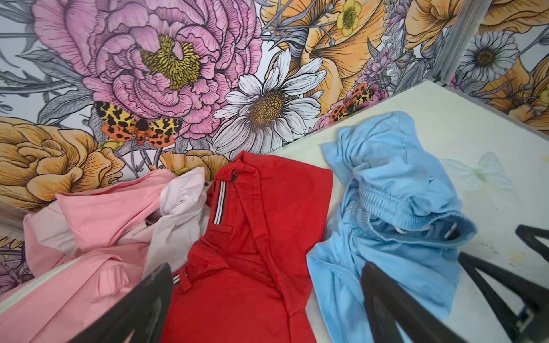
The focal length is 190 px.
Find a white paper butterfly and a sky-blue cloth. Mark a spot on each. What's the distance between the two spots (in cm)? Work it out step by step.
White paper butterfly: at (489, 173), depth ≈ 40.4 cm
Sky-blue cloth: at (401, 191), depth ≈ 33.9 cm
Gap across the image ≈ 23.0 cm
Depth gap = 40.4 - 33.9 = 6.5 cm
Distance = √(gap across the image² + depth gap²) = √(23.0² + 6.5²) = 23.9 cm
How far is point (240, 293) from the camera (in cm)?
29.3
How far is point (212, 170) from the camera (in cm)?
57.3
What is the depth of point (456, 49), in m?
0.552
